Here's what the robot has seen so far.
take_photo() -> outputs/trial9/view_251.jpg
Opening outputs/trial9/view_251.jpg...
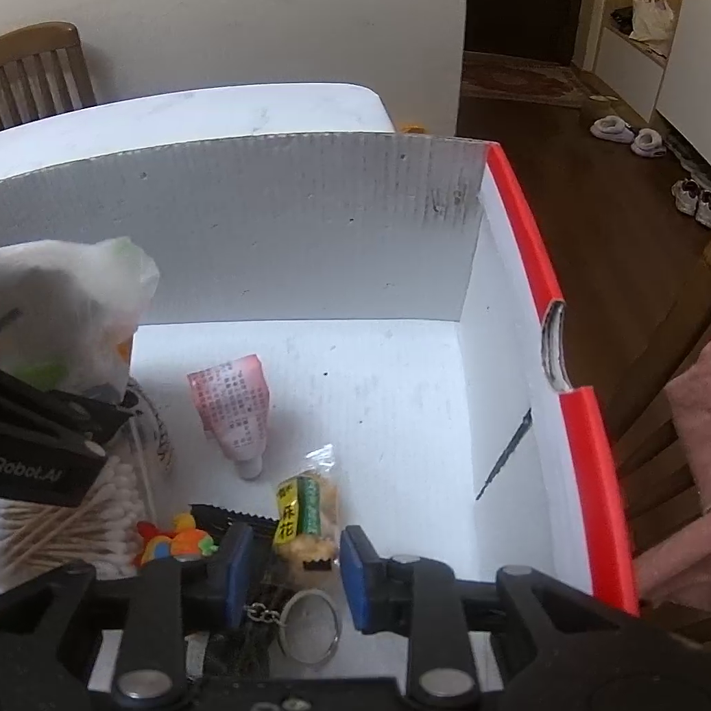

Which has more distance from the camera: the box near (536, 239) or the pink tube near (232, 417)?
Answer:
Measured from the camera, the farther of the pink tube near (232, 417) and the box near (536, 239) is the pink tube.
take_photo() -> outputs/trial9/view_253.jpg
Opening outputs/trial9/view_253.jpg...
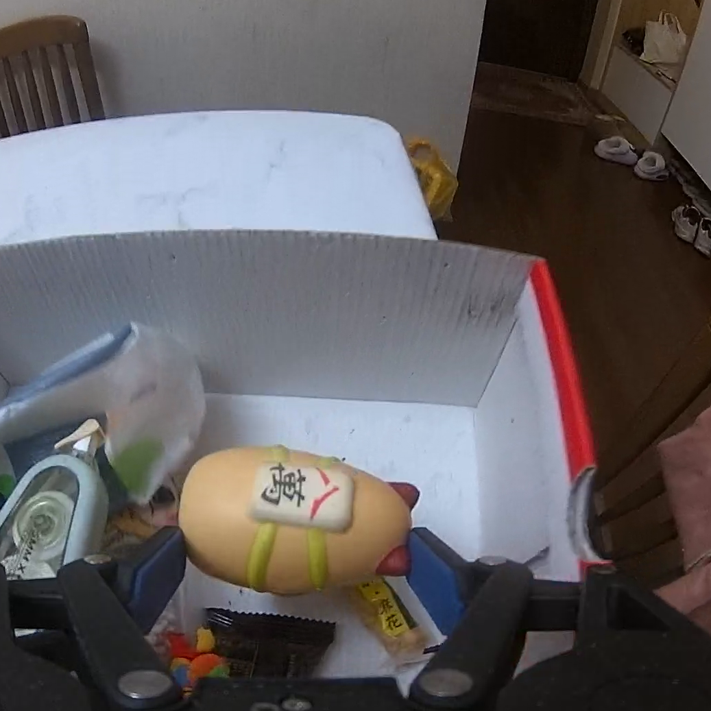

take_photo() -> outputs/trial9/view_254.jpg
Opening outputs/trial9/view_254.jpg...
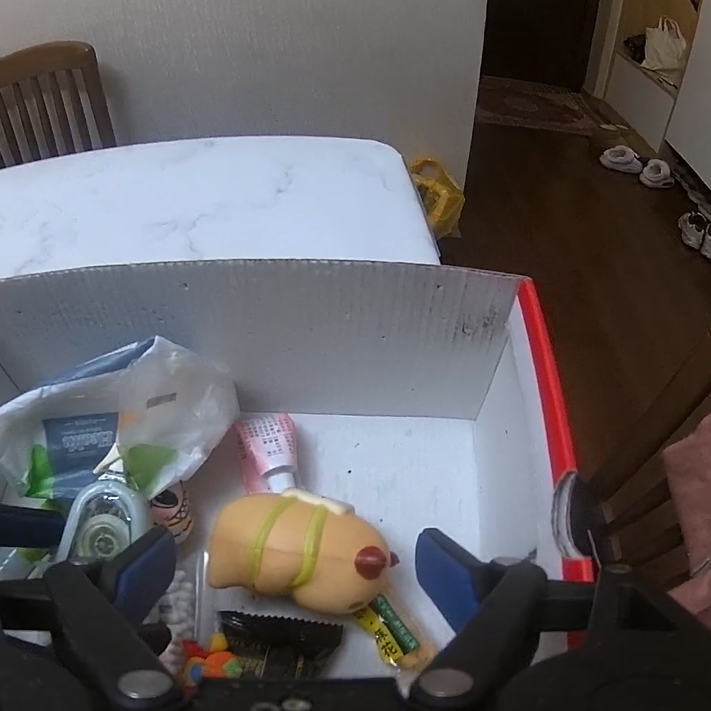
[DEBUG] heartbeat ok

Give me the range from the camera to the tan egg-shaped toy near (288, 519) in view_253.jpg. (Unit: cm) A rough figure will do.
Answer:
Seen from the camera, the tan egg-shaped toy near (288, 519) in view_253.jpg lies at a depth of 13 centimeters.
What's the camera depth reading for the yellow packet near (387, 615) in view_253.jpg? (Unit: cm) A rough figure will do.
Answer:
The camera sees the yellow packet near (387, 615) in view_253.jpg at a depth of 20 centimeters.
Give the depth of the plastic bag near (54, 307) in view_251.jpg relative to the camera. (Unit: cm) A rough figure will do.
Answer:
The plastic bag near (54, 307) in view_251.jpg sits 15 centimeters from the camera.
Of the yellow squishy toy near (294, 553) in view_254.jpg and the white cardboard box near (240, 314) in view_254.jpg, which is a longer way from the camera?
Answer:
Looking at the yellow squishy toy near (294, 553) in view_254.jpg and the white cardboard box near (240, 314) in view_254.jpg, the one further back is the white cardboard box.
